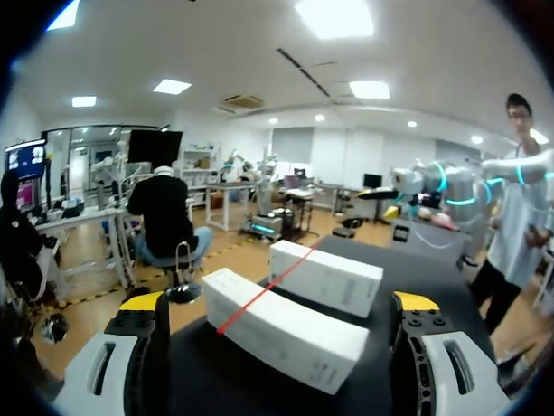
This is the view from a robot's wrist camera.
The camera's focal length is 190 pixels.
Out of pixel (181, 257) and pixel (312, 96), which one is the farther away?
A) pixel (181, 257)
B) pixel (312, 96)
B

How much farther from the camera is pixel (295, 118) than pixel (127, 222)?
A) 11.33 m
B) 5.40 m
C) 2.57 m
C

Along the viewing direction, how far away is pixel (299, 84)?
A) 2.84 m
B) 5.39 m
A

Need depth of pixel (228, 122) from the camera.
A) 5.09 m
B) 3.18 m
A

Is the gap between the camera and pixel (187, 133) smaller than 2 m?
A) Yes
B) No
B

